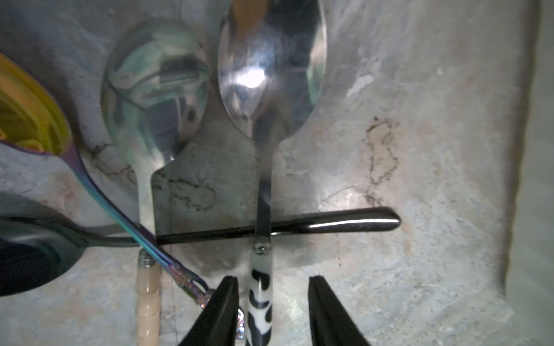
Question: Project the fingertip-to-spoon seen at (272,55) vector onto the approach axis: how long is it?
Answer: 0.023 metres

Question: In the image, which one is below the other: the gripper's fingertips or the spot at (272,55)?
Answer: the gripper's fingertips

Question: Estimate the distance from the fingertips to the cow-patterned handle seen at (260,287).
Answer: 0.011 metres

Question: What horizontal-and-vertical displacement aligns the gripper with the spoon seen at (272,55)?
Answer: left 0.001 metres; up 0.093 metres

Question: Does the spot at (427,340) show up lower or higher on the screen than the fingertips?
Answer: lower

